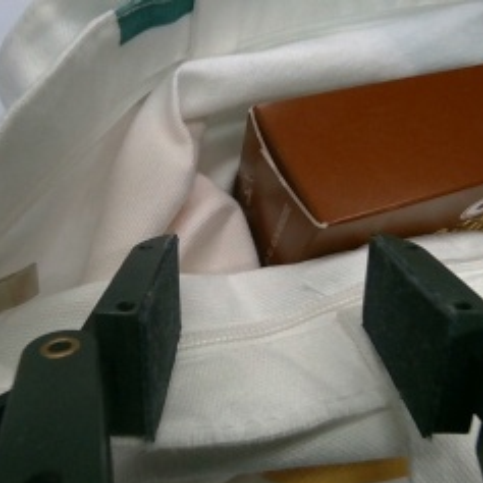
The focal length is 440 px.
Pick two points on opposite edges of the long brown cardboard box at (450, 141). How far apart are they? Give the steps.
Physical size ≈ 5.8 cm
Opposite edges: (438, 71), (467, 229)
Apparent size = √((467 - 438)² + (229 - 71)²) = 161 px
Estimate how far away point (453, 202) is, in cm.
13.7
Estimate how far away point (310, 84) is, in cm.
15.4
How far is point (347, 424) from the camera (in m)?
0.101
